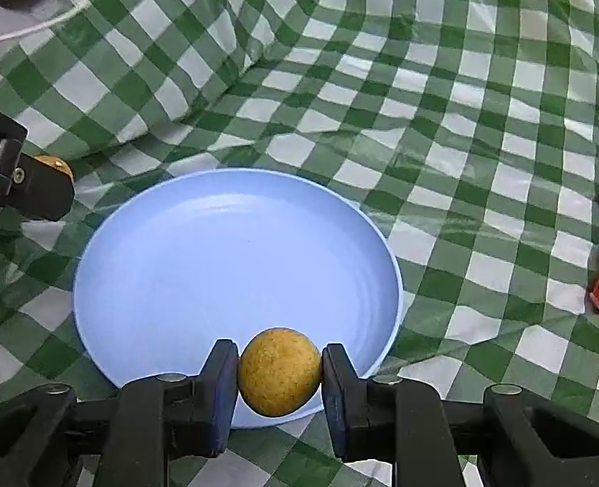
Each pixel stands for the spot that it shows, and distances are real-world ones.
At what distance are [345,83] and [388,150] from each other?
0.12 metres

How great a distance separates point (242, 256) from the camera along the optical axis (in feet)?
1.17

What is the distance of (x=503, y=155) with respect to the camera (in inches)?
18.02

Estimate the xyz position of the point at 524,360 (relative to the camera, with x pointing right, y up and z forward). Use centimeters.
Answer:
(14.2, -7.4, 31.3)

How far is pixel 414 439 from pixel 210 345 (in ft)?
0.80

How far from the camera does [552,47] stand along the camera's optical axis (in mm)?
502

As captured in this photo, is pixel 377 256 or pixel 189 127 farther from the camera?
pixel 189 127

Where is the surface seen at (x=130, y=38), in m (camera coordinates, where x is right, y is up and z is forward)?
(-0.139, 0.168, 0.404)

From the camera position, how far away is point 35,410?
0.08 m

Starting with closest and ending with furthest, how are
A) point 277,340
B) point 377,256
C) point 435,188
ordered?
point 277,340, point 377,256, point 435,188

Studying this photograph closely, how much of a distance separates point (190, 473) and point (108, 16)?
13.58 inches

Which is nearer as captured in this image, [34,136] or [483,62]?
[34,136]

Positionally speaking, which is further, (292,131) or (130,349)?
(292,131)

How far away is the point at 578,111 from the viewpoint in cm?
49.6

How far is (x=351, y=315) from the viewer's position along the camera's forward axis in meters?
0.33

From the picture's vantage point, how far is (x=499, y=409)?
0.09 meters

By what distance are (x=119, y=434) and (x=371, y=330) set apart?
248 millimetres

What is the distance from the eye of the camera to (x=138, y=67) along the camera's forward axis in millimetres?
394

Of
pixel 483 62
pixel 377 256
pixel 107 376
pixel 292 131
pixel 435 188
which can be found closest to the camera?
pixel 107 376

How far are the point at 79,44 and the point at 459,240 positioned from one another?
1.046ft

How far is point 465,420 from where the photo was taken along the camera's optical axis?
91 millimetres

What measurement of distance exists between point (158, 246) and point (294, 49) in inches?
12.51

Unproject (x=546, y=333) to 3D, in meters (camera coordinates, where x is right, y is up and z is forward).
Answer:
(0.164, -0.060, 0.328)
